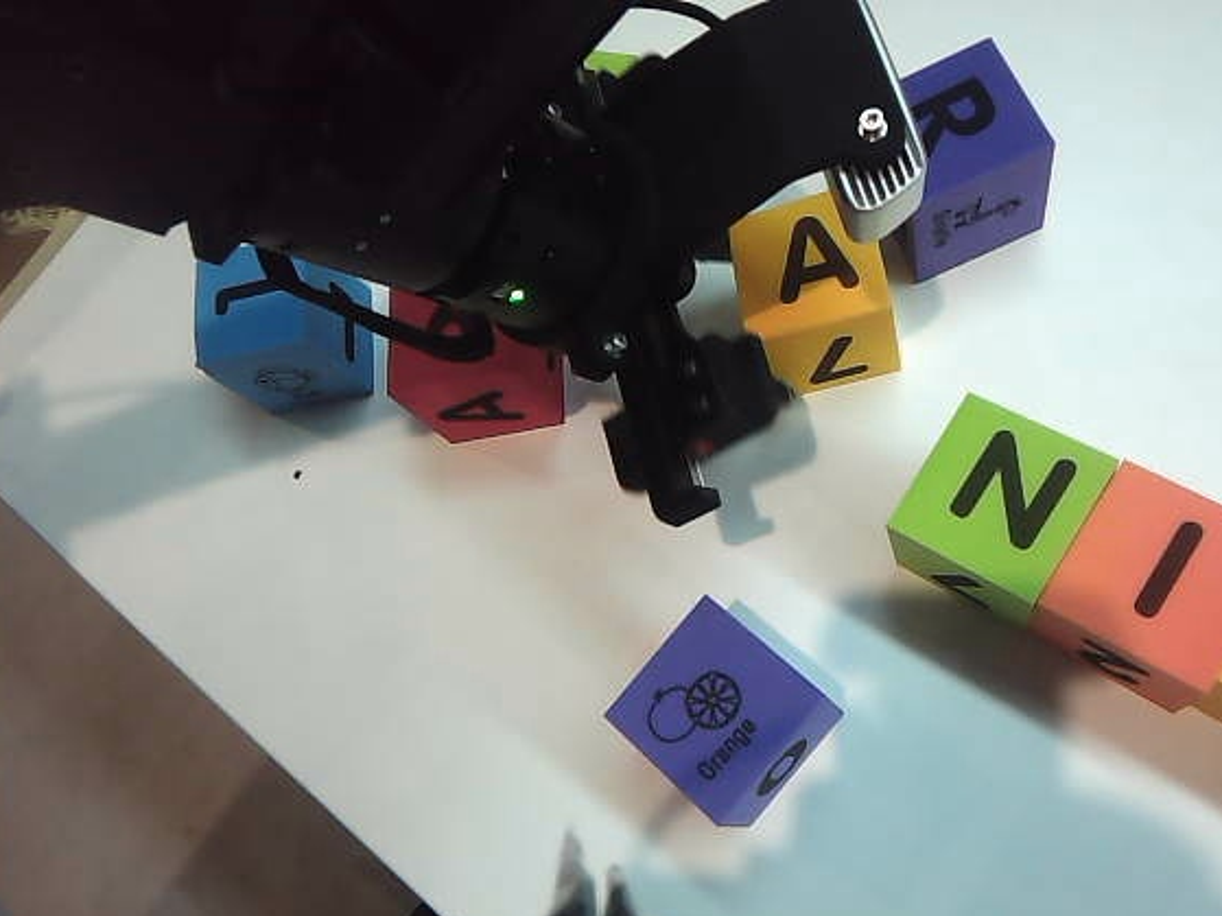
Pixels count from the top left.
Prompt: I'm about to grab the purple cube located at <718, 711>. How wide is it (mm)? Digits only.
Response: 60

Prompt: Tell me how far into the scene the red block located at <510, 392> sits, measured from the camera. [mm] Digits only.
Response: 387

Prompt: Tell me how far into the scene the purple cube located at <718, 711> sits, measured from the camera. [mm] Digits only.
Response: 317

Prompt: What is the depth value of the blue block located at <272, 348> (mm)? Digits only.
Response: 405

